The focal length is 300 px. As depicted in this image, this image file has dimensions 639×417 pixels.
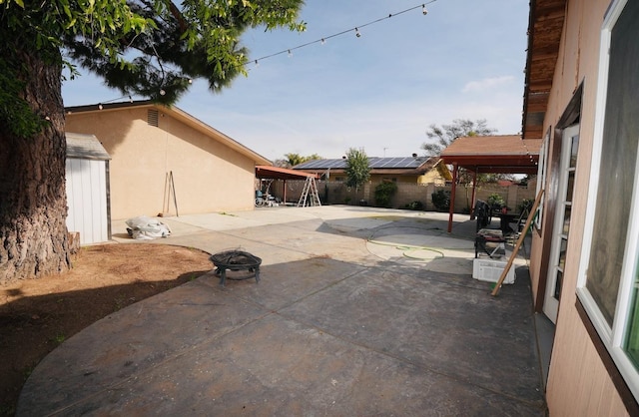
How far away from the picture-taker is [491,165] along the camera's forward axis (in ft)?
39.7

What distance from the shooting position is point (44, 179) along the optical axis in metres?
4.48

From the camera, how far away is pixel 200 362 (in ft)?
8.71

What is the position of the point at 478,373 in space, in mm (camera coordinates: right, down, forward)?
(1375, 1426, 2590)

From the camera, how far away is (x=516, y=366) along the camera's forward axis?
107 inches

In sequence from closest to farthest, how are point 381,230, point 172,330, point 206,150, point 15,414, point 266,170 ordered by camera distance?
1. point 15,414
2. point 172,330
3. point 381,230
4. point 206,150
5. point 266,170

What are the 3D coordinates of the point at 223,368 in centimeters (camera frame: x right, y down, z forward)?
(-83, 138, 258)

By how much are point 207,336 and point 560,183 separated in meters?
4.33

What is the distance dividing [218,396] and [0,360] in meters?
2.03

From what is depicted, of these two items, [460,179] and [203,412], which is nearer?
[203,412]

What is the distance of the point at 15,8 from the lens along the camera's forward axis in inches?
110

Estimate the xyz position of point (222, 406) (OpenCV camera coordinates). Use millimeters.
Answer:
(-698, 1421, 2150)

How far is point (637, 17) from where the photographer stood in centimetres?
115

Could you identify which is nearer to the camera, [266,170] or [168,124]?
[168,124]

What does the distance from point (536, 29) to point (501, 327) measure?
3.76 m

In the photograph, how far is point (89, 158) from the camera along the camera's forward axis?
680cm

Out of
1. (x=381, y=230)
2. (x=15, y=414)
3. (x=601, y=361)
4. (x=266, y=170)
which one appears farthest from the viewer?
(x=266, y=170)

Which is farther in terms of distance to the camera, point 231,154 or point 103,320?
point 231,154

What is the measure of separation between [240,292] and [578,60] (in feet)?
14.7

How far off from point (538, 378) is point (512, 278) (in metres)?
2.75

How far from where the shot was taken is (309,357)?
2781 mm

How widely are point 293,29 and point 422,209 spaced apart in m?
17.3

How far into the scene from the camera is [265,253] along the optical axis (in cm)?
659
